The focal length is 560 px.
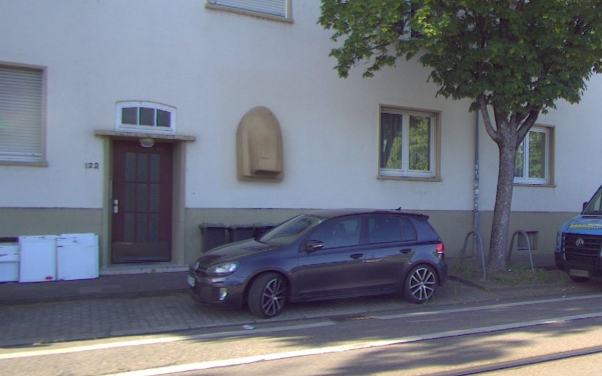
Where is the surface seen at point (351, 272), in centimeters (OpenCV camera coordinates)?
(77, 121, 839)

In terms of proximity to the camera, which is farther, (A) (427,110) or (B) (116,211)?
(A) (427,110)

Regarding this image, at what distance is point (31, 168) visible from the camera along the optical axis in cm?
1071

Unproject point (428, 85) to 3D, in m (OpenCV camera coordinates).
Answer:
(3.12, -2.45, 13.51)

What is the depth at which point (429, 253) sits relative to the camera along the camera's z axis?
907 cm

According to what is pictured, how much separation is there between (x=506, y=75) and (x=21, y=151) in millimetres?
8795

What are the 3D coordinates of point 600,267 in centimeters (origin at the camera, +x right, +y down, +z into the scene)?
(551, 140, 957)

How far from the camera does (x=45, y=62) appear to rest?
35.4 ft

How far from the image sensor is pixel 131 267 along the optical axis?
11055 millimetres

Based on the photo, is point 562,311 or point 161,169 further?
point 161,169

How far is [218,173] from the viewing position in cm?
1178

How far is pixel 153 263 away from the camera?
1154 cm

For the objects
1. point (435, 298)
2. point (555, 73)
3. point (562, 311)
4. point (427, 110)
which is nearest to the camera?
point (562, 311)

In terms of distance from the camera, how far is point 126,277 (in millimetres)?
10735

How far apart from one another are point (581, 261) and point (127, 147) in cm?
906

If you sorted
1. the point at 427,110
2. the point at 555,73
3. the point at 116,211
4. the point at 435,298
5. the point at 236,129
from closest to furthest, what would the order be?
1. the point at 435,298
2. the point at 555,73
3. the point at 116,211
4. the point at 236,129
5. the point at 427,110

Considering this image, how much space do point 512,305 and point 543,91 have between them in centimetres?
430

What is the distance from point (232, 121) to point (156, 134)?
176cm

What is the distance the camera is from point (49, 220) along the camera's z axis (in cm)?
1079

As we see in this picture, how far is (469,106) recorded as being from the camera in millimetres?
11544

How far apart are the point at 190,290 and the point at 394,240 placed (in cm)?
309

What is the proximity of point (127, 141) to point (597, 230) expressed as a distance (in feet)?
30.2

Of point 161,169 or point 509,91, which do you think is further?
point 161,169
